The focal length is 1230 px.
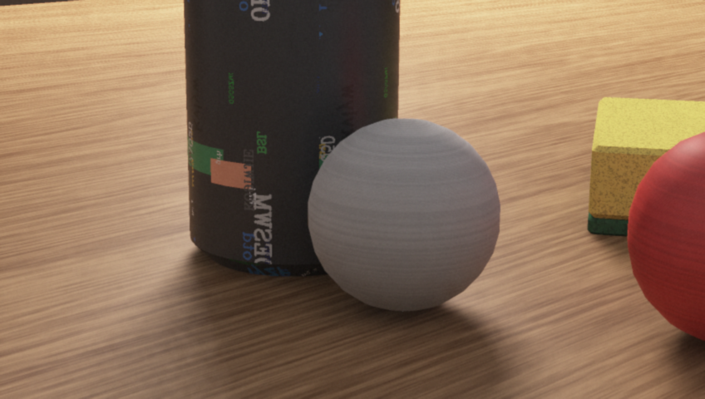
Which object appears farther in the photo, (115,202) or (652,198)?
(115,202)

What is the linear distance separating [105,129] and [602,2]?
74.8cm

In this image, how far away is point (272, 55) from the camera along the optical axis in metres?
0.37

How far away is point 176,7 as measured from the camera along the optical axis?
1.17 metres

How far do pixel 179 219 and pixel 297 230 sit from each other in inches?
3.44

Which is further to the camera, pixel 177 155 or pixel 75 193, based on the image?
pixel 177 155

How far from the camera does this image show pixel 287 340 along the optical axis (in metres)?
0.34

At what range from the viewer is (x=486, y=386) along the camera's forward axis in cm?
31.2

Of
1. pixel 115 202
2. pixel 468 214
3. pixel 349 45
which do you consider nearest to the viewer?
pixel 468 214

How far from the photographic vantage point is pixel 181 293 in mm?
379

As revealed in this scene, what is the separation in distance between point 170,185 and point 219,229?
120 millimetres

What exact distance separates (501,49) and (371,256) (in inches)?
23.38

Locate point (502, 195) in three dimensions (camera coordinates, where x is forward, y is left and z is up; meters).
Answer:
(0.497, -0.061, 0.002)

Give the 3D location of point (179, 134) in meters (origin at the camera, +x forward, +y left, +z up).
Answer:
(0.608, 0.085, 0.032)

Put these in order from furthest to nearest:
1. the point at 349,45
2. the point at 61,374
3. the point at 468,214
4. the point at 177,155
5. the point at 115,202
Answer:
1. the point at 177,155
2. the point at 115,202
3. the point at 349,45
4. the point at 468,214
5. the point at 61,374

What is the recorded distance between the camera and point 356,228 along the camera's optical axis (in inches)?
13.30

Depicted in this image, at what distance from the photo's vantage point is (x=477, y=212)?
0.34m

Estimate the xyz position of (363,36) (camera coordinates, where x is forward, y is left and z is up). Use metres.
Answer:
(0.378, -0.003, 0.050)

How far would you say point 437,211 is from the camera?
335mm

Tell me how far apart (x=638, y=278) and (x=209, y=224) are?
0.454 ft

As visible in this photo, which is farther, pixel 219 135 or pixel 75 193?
pixel 75 193

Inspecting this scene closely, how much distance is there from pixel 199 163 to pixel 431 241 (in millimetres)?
96

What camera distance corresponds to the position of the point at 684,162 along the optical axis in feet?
1.07
